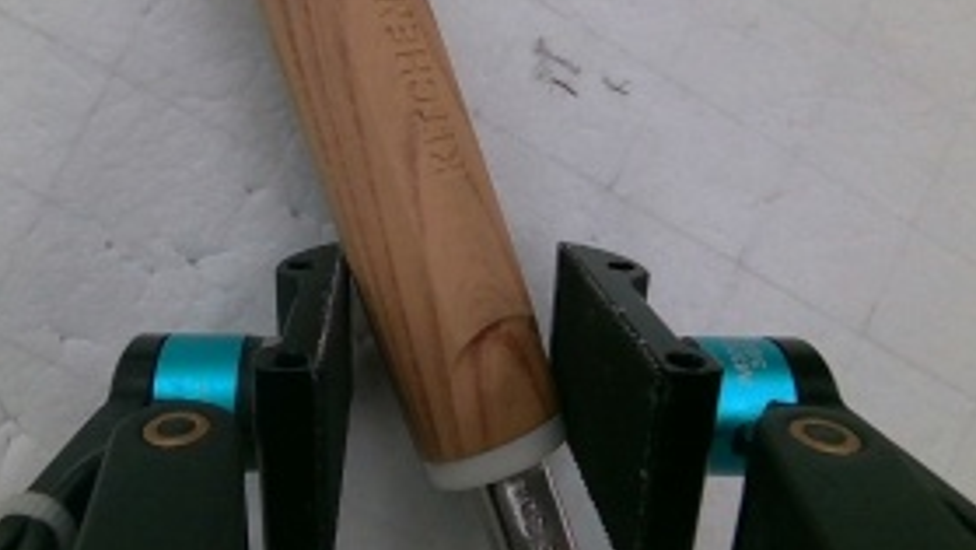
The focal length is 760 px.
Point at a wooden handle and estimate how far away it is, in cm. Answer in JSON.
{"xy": [393, 152], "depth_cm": 7.8}
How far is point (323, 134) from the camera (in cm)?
8.1
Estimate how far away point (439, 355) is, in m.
0.079
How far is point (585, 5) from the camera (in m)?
0.109
